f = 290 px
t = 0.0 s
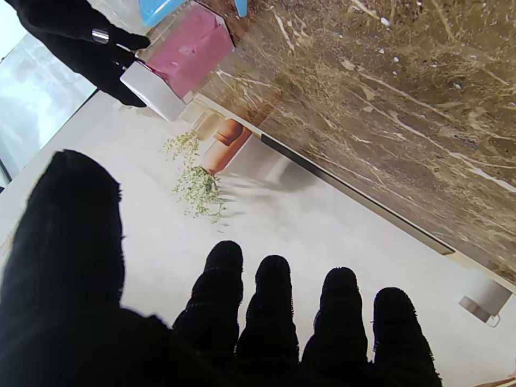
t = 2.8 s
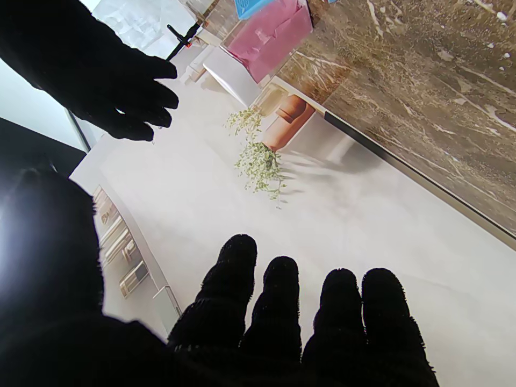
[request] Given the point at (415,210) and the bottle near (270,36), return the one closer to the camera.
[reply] the bottle near (270,36)
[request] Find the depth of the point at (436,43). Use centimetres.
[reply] around 24.4cm
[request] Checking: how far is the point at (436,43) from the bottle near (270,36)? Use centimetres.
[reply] around 17.6cm
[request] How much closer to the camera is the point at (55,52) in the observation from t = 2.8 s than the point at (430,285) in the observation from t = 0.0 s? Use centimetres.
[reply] 33.5cm
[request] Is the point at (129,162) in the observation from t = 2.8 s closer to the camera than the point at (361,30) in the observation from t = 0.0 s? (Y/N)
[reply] N
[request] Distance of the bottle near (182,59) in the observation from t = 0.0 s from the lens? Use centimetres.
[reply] around 34.3cm
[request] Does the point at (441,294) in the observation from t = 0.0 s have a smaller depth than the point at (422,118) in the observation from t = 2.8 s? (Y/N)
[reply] N
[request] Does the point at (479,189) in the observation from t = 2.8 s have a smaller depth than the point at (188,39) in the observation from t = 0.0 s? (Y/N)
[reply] N
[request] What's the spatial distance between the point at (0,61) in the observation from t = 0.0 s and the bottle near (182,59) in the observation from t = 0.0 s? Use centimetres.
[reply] around 321.2cm
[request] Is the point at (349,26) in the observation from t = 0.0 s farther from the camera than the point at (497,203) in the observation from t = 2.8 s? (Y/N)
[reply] N
